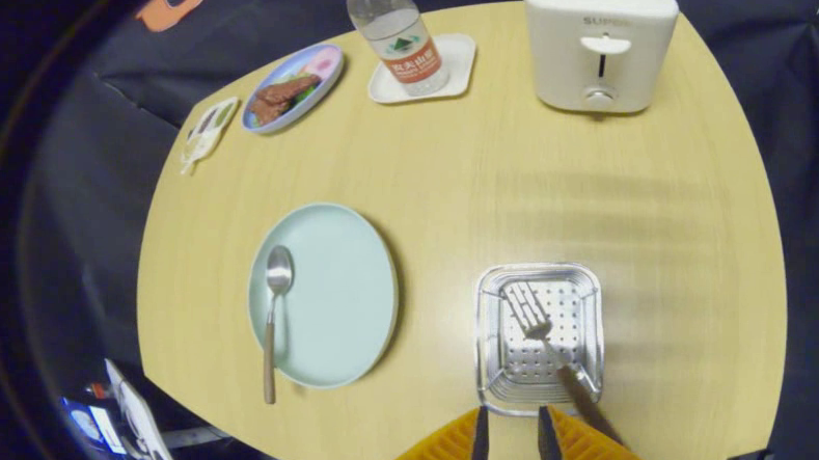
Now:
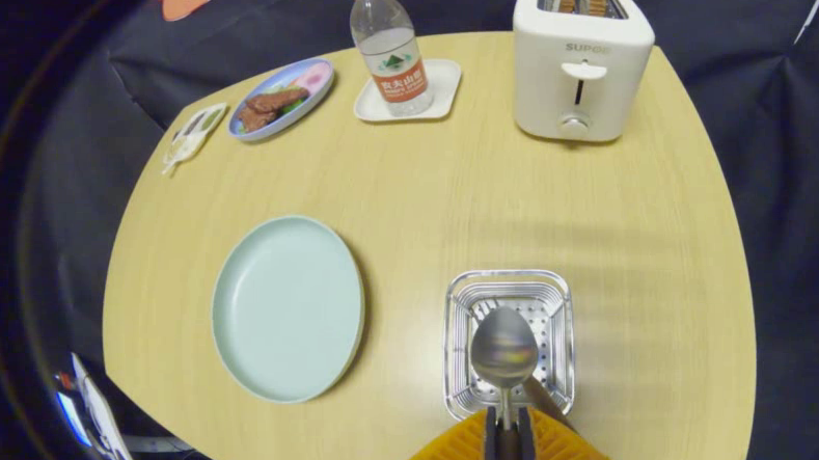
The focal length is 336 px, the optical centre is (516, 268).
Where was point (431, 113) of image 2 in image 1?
[448, 90]
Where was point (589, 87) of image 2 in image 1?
[612, 60]
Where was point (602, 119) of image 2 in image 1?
[628, 91]
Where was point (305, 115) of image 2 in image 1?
[319, 102]
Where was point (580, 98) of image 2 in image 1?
[604, 70]
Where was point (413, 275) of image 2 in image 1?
[444, 257]
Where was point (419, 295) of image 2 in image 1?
[451, 276]
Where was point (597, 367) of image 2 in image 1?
[627, 344]
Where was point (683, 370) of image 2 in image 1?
[712, 348]
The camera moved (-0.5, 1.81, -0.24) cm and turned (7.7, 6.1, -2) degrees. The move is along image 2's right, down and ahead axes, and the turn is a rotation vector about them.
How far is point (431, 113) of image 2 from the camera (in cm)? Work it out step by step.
Match in image 1: (448, 90)
Lens distortion: too large to triangulate
Depth by eye ≈ 36.0 cm
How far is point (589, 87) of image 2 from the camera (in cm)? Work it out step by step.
Match in image 1: (612, 60)
Lens distortion: too large to triangulate
Depth by eye ≈ 24.9 cm
